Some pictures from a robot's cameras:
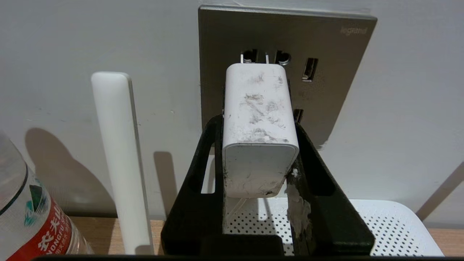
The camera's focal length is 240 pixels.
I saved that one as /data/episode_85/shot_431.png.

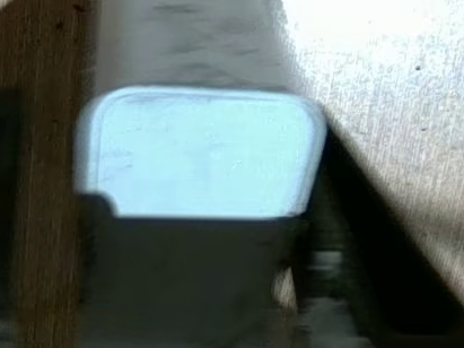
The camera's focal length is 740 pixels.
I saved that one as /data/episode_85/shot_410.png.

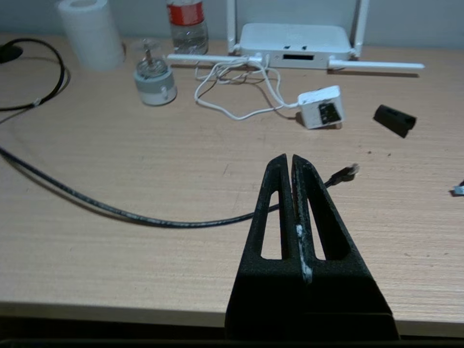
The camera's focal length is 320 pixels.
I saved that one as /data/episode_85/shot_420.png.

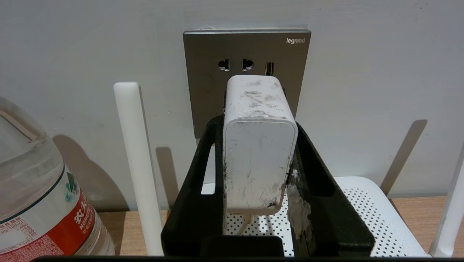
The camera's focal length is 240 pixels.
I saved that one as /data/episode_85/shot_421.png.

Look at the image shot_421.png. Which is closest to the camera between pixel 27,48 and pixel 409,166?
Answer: Pixel 27,48 is closest.
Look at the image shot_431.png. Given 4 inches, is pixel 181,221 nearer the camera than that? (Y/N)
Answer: Y
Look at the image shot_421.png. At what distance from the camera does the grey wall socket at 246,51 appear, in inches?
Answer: The grey wall socket at 246,51 sits about 6.3 inches away.
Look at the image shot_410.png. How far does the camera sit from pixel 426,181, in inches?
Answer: Depth: 6.5 inches.
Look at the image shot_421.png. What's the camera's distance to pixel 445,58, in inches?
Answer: Around 7.3 inches.
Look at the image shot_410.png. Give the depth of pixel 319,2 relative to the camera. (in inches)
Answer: About 5.9 inches.
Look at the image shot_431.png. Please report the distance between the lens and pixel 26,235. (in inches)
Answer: Its depth is about 4.4 inches.
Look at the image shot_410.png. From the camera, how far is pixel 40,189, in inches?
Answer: The camera is 6.0 inches from pixel 40,189.
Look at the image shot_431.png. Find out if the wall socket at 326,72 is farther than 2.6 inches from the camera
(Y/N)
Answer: Y
